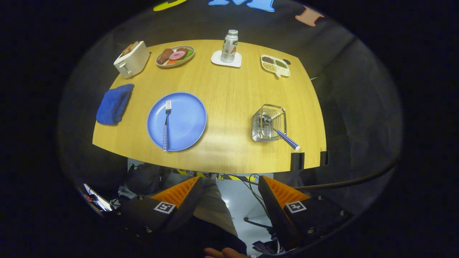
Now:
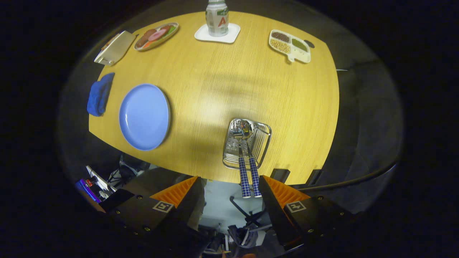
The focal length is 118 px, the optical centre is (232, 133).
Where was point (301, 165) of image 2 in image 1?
[310, 149]
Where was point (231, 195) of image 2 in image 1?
[244, 216]
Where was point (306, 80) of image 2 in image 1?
[291, 88]
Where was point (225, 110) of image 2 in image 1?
[246, 113]
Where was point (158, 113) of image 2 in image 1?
[192, 116]
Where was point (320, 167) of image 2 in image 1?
[324, 149]
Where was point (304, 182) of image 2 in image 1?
[318, 164]
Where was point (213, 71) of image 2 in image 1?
[232, 87]
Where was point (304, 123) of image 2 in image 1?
[299, 116]
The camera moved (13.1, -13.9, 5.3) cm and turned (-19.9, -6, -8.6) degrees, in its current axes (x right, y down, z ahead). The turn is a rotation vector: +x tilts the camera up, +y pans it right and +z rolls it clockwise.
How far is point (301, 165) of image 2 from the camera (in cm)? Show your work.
Match in image 1: (310, 149)
Lens distortion: too large to triangulate
Depth by eye ~ 33.0 cm
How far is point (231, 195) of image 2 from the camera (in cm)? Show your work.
Match in image 1: (244, 216)
Lens distortion: too large to triangulate
Depth by eye ~ 111.7 cm
